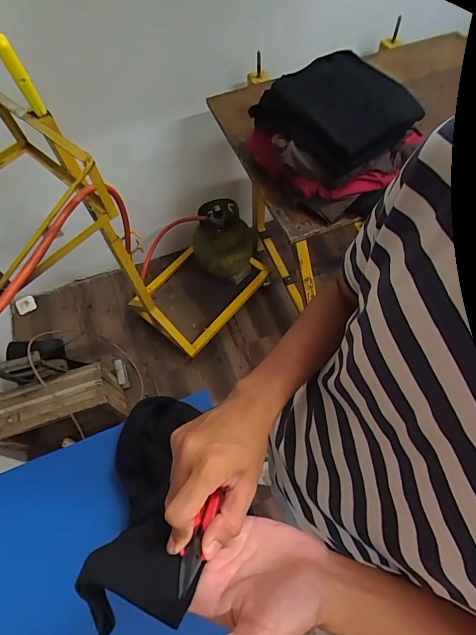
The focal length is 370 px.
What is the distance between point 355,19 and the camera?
1208mm

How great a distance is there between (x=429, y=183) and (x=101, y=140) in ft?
4.619

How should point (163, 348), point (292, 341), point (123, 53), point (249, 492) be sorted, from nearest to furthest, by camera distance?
point (249, 492) < point (292, 341) < point (123, 53) < point (163, 348)

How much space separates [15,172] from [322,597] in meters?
1.442

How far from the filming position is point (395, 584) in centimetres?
30.6

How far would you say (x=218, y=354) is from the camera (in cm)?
166.7

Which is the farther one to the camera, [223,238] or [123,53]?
[223,238]

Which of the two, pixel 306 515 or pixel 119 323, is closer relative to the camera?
pixel 306 515

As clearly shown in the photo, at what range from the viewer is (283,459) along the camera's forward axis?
0.478 m

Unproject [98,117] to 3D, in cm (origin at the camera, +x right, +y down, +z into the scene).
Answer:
(-47.1, -67.7, 124.9)

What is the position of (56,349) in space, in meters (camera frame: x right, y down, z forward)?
(-0.672, 0.118, 1.364)

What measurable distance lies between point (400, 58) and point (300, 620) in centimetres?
144.0

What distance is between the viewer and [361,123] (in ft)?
2.668

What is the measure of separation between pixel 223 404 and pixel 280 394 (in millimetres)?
59

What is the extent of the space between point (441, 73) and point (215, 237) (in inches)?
35.99

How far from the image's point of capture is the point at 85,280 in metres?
1.838

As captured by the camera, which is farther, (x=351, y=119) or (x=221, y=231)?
(x=221, y=231)

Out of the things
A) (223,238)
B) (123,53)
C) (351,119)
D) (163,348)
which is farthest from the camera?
(163,348)

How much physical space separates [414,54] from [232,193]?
828 mm

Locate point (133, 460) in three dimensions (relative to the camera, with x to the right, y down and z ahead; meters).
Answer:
(-0.186, 0.254, 0.656)

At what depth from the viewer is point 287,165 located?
0.830 meters

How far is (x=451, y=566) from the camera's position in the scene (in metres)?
0.249

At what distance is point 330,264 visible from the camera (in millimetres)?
1544
